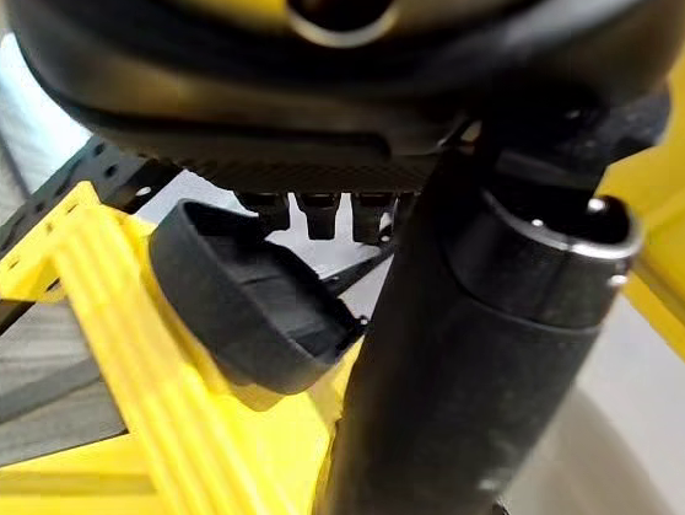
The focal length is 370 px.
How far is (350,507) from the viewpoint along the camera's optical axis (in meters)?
0.08

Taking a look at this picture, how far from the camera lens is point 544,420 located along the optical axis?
0.07 metres

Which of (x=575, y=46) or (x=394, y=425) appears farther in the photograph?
(x=394, y=425)

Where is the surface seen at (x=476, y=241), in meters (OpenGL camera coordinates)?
(0.021, 0.002, -0.058)

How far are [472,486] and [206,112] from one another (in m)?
0.08

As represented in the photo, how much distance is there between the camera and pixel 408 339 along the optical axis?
68mm

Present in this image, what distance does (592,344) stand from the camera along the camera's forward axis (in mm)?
63

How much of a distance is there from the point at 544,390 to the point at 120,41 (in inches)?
3.24

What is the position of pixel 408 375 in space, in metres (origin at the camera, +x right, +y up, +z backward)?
(0.012, -0.022, -0.068)

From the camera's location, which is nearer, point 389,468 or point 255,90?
point 255,90

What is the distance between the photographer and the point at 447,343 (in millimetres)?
64

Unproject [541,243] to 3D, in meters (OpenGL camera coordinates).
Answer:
(0.030, 0.002, -0.054)

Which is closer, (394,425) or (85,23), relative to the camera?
(85,23)

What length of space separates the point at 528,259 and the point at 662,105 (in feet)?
0.11

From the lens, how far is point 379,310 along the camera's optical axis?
76mm

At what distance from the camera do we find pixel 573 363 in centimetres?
6.3

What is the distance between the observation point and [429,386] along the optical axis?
0.07 meters

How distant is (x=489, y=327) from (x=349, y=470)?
4.5 cm

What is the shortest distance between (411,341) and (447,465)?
0.02 m

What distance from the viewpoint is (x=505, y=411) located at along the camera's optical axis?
64 mm
